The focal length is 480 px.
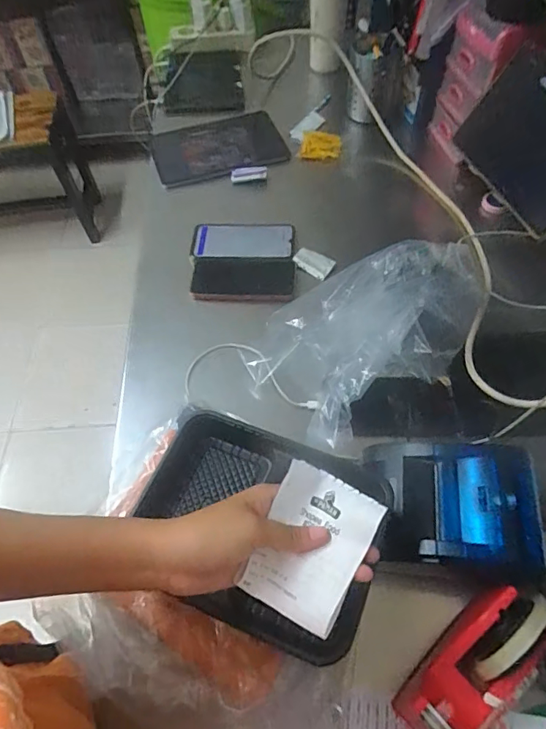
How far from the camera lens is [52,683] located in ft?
1.313

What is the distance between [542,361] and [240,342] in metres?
0.433

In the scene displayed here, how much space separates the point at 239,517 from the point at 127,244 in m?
1.563

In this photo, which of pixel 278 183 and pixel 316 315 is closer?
pixel 316 315

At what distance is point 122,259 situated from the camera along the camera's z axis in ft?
5.638

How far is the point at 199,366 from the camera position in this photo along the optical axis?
68.9 centimetres

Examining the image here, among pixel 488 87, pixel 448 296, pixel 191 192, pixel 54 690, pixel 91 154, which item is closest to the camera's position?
pixel 54 690

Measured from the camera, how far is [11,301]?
1651 mm

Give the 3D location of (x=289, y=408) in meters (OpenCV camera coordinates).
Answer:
(0.022, 0.060, 0.651)

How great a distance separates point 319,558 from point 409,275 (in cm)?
44.2

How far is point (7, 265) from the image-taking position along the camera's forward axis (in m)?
1.702

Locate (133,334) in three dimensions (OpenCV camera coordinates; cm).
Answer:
(-20.2, -4.3, 69.9)

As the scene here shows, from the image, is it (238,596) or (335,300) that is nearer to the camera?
(238,596)

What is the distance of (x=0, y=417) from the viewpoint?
1457 millimetres

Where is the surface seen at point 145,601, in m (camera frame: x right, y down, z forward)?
(-0.122, 0.226, 0.461)

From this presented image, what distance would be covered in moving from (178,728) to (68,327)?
1406 millimetres

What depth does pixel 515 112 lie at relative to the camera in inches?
30.55

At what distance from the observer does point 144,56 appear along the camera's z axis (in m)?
1.671

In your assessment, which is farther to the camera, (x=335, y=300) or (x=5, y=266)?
(x=5, y=266)

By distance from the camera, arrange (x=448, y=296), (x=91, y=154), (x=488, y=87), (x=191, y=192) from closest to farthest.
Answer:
(x=448, y=296) < (x=488, y=87) < (x=191, y=192) < (x=91, y=154)

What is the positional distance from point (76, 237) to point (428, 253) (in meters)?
1.420

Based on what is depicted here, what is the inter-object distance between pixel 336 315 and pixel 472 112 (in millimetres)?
475

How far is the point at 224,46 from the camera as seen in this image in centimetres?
107.6
